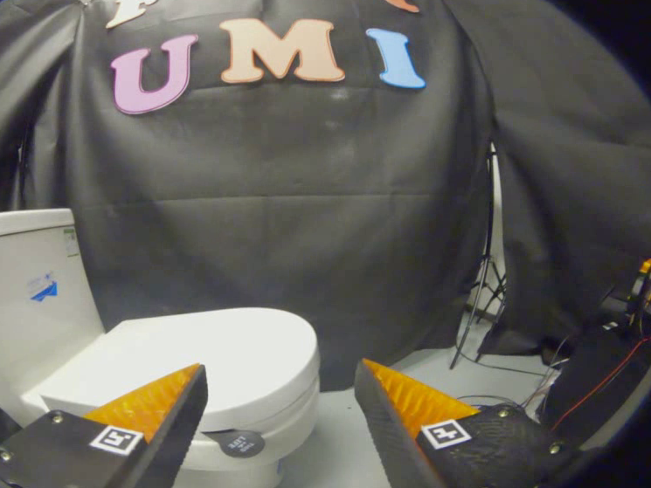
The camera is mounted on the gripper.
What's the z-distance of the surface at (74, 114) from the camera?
593 mm
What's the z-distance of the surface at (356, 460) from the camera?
473 mm
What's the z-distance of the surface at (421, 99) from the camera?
771 mm
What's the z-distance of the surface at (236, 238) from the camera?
756 mm
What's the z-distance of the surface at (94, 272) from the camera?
688 mm
